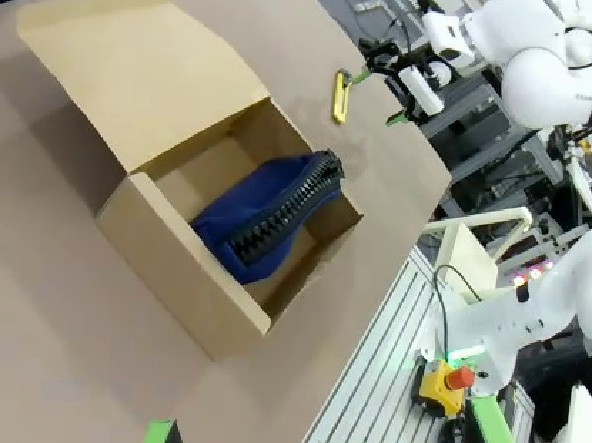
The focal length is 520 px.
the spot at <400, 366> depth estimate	33.9 inches
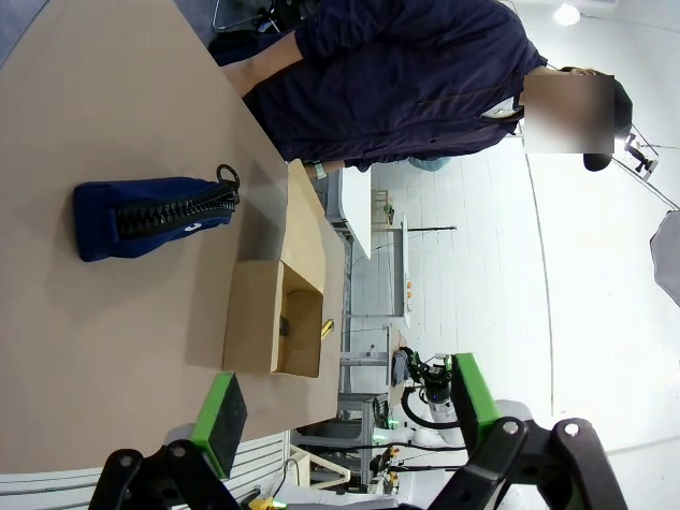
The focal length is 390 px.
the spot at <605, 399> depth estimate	132.5 inches
